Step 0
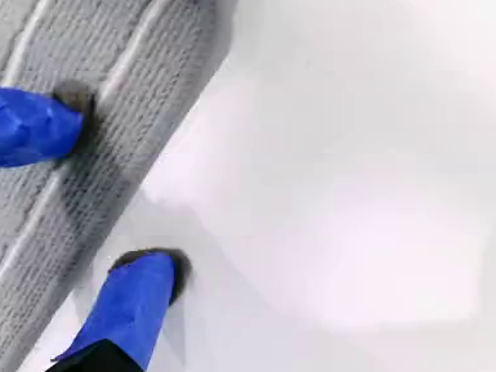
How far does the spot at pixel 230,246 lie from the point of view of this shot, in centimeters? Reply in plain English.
The depth is 14.4 centimeters.
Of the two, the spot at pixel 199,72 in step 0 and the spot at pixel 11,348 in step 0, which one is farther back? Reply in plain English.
The spot at pixel 11,348 in step 0 is more distant.
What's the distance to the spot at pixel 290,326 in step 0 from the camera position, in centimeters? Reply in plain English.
Looks like 14.1 centimeters.
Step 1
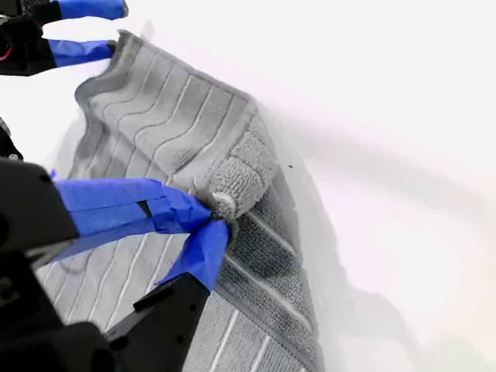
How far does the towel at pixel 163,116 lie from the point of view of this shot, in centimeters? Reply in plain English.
Somewhere near 22.4 centimeters.
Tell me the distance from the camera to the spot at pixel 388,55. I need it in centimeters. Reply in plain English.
Somewhere near 17.0 centimeters.
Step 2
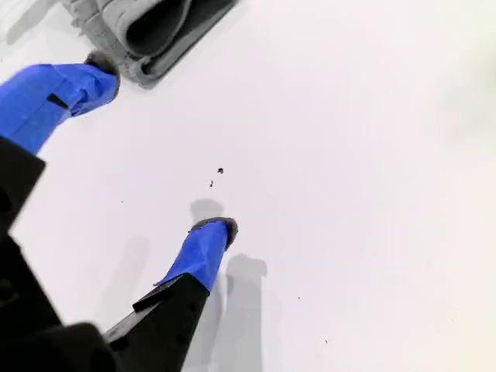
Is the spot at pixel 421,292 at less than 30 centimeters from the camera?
yes
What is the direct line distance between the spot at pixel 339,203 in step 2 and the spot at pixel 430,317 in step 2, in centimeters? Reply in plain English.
Looks like 5.2 centimeters.
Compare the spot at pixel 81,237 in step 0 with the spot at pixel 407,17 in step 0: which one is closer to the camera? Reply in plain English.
The spot at pixel 407,17 in step 0 is the nearer one.
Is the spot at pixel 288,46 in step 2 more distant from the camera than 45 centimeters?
no
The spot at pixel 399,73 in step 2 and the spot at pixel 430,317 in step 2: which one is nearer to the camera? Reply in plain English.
The spot at pixel 430,317 in step 2 sits closer.
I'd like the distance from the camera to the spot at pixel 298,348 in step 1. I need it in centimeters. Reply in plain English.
I'd say 16.5 centimeters.
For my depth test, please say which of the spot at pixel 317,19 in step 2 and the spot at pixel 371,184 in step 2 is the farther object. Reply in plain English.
It's the spot at pixel 317,19 in step 2.
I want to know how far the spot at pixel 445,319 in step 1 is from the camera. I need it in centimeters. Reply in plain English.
It's about 14.9 centimeters away.
